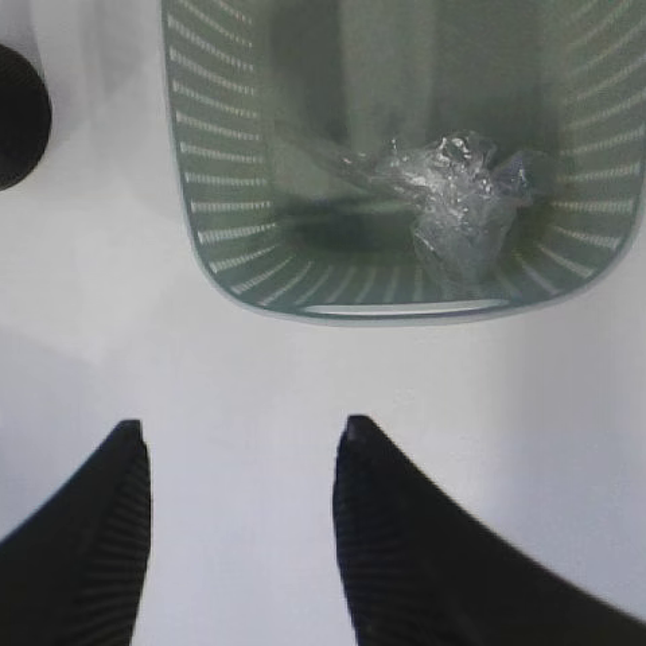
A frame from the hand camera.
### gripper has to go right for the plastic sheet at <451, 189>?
yes

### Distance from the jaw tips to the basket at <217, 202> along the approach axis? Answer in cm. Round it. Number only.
16

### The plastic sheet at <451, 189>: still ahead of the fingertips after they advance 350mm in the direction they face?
no

